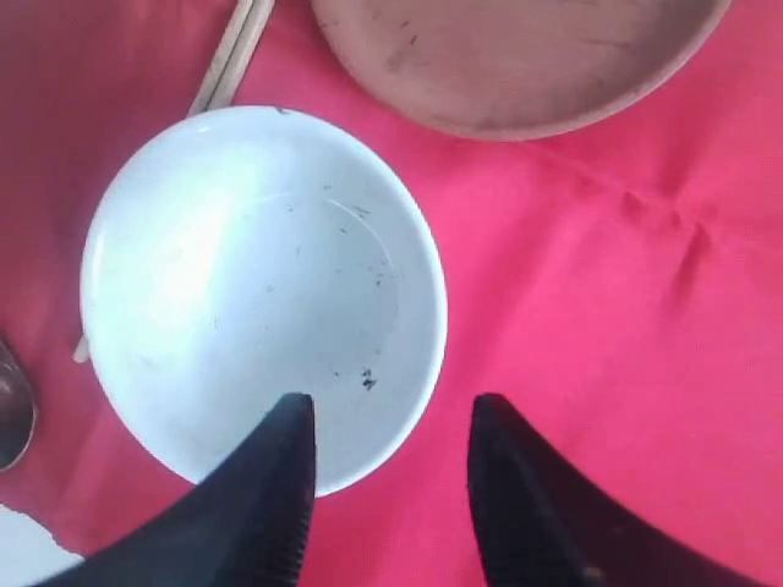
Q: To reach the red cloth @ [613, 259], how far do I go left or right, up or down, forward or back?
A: right by 80mm, up by 1mm and forward by 102mm
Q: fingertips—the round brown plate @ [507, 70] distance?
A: 144mm
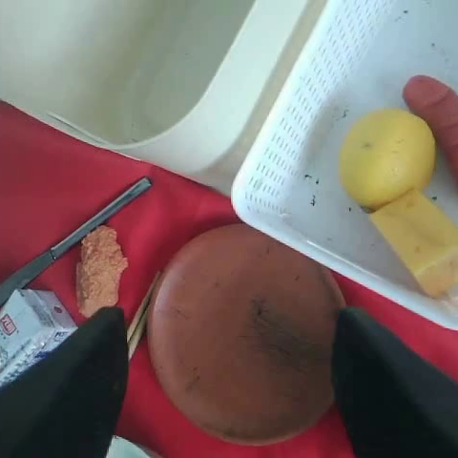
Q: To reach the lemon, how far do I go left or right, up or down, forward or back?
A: right by 93mm, up by 6mm and forward by 167mm
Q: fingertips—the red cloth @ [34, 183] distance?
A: 362mm
